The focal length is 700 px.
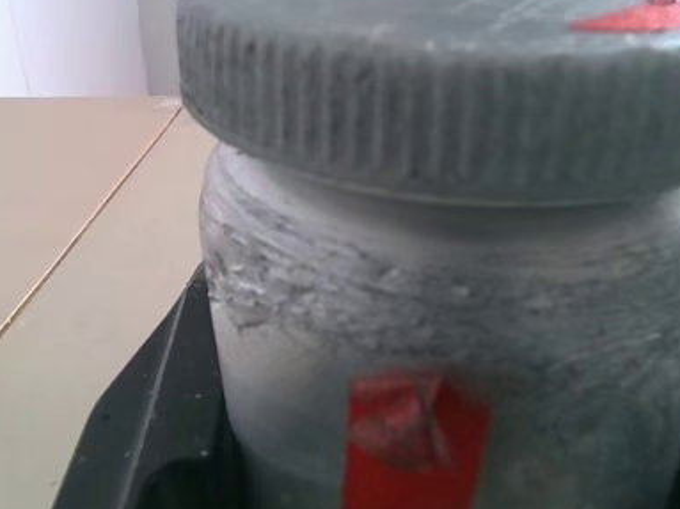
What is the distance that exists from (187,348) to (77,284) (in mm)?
366

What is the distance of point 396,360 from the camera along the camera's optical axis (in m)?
0.055

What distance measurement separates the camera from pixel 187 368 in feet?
0.223

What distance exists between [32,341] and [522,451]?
0.351m

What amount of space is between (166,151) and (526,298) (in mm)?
564

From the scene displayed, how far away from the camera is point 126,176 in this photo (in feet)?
1.780

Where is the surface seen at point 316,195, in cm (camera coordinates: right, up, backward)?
(-0.2, 0.5, -5.5)

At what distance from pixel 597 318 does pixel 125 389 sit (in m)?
0.043

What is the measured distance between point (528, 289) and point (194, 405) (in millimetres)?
31

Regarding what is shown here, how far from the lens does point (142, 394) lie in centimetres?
6.5

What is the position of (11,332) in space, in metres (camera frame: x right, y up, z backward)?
(-0.173, -0.041, -0.368)

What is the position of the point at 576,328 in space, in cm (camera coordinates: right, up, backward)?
(1.9, -0.6, -5.6)

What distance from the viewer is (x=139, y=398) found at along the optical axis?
0.213ft

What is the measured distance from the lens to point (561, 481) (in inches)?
2.33

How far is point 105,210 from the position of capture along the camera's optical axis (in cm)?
49.0

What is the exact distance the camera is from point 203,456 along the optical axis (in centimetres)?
5.9

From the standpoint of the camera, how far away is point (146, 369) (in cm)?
6.8
